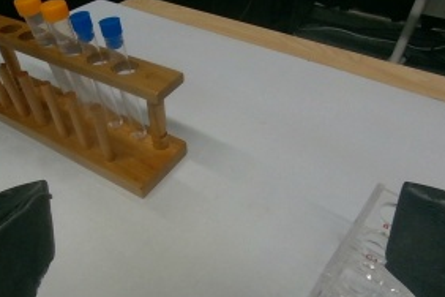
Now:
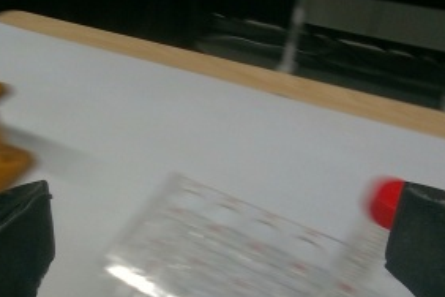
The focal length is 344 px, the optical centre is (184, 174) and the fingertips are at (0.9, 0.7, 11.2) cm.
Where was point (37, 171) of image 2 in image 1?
[188, 160]
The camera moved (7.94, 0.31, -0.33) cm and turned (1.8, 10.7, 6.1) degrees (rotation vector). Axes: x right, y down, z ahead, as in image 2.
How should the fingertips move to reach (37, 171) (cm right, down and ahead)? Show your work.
Match in image 1: (188, 160)
Lens distortion: small
Without the rotation = (188, 160) rotated by (-1.8, -10.7, -6.1) degrees = (122, 174)
Shift in x = 122 − 37 = 85 px
Pixels from centre = 122 − 184 = -62 px
Depth = (focal length × move right − pixels from centre × move ahead) ÷ shift = (344 × 7.94 − (-62) × (-0.33)) ÷ 85 = (2731.36 − 20.46) ÷ 85 = 2710.9 ÷ 85 = 31.9 cm
Right of the camera = (x − centre x) × depth ÷ focal length = (37 − 184) × 31.9 ÷ 344 = -13.6 cm
Down from the camera = (y − centre y) × depth ÷ focal length = (171 − 174) × 31.9 ÷ 344 = -0.3 cm
From the fingertips = (right, down, depth) − fingertips = (-13.6, -0.3, 31.9) − (0.9, 0.7, 11.2) = (-14.5, -1.0, 20.7) cm
Between the fingers? no
